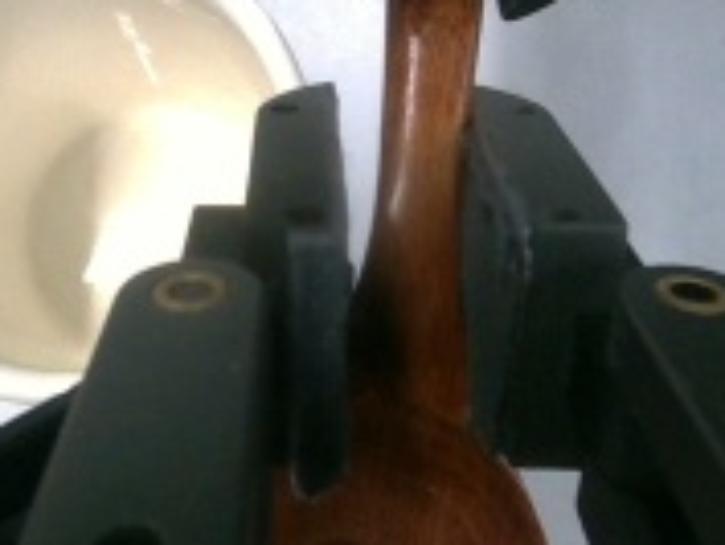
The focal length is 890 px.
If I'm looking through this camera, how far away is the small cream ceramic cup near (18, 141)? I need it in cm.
Estimated at 14.6 cm.

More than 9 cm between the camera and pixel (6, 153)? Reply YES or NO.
YES

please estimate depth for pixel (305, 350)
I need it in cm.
It's 6.9 cm away.

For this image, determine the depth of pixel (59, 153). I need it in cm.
I'd estimate 15.8 cm.

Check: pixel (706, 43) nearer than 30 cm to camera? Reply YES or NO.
YES

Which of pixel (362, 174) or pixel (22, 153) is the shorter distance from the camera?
Closer: pixel (22, 153)

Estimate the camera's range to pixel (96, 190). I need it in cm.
I'd say 16.7 cm.

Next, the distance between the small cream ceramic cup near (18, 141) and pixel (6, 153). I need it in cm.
roughly 0.3 cm

